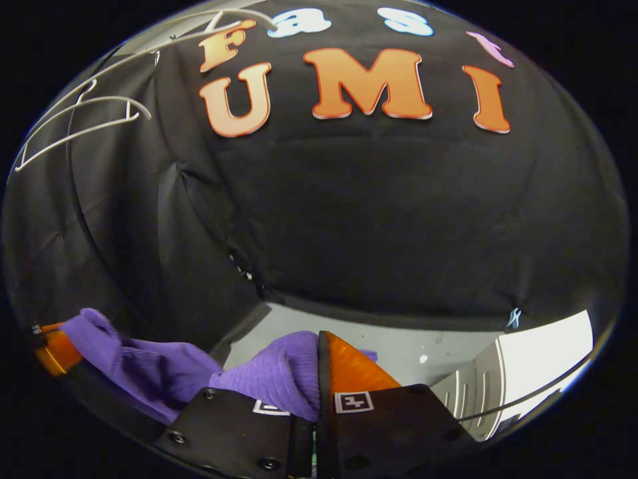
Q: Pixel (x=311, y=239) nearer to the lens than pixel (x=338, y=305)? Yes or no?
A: yes
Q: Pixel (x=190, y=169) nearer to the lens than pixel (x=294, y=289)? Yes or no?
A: yes
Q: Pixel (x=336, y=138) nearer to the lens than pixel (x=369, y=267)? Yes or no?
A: yes
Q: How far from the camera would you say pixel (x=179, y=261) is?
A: 34.4 inches
